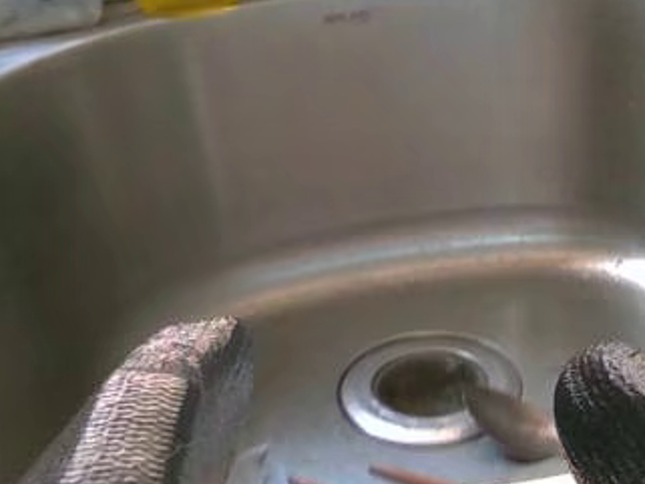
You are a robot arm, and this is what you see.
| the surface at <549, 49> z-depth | 50.7 cm |
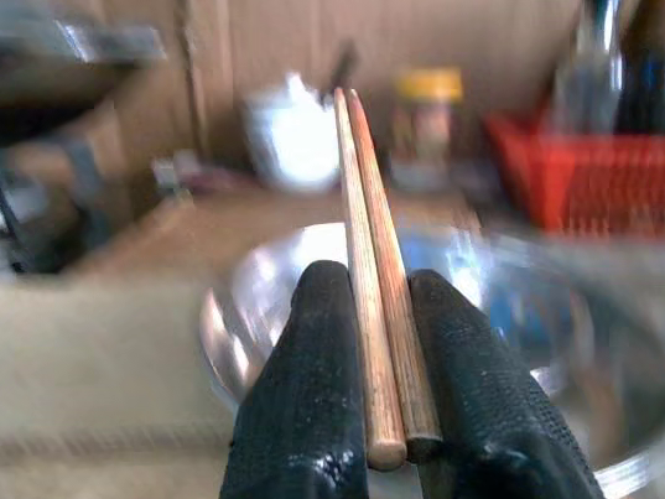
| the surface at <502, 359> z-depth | 6.8 cm |
